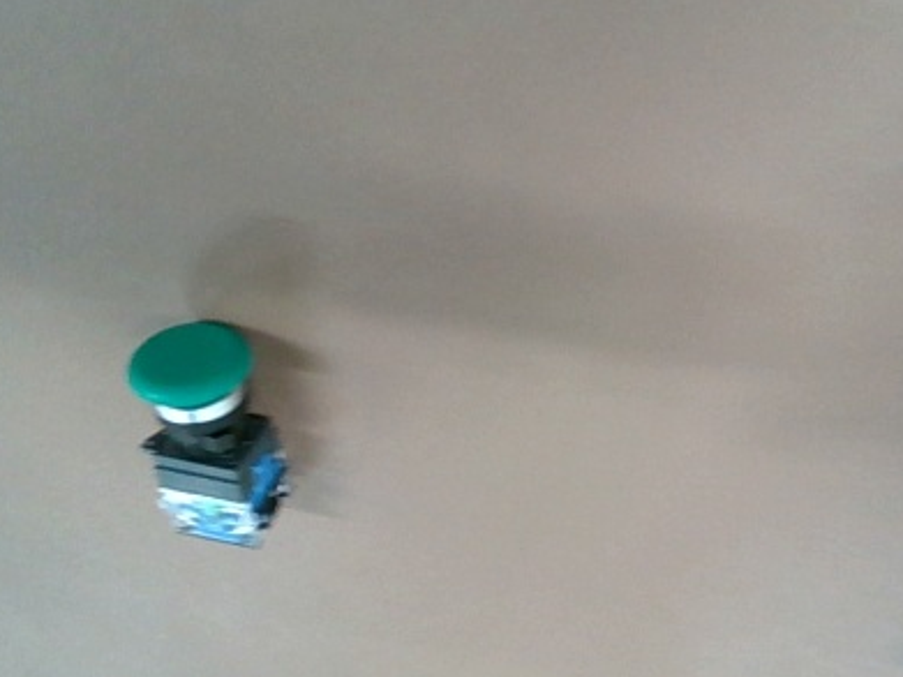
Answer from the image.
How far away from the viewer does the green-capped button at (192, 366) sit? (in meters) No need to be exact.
0.29 m
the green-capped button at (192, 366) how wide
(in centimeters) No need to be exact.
4 cm
